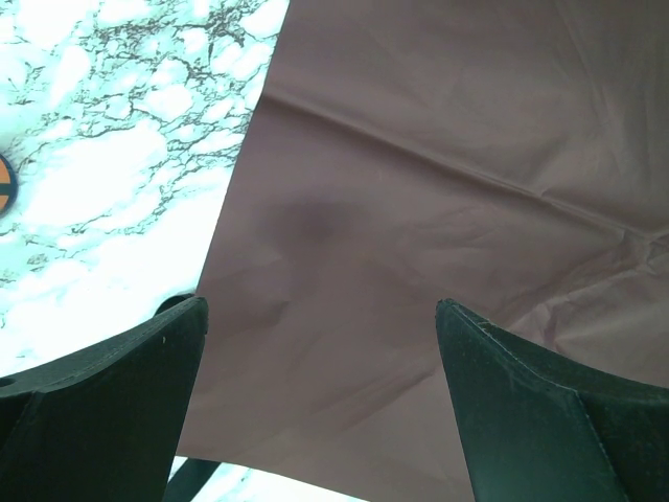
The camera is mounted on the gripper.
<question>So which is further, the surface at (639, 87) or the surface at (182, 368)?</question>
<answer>the surface at (639, 87)</answer>
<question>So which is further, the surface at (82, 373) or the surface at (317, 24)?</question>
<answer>the surface at (317, 24)</answer>
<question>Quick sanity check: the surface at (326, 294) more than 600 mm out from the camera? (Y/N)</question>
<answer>N</answer>
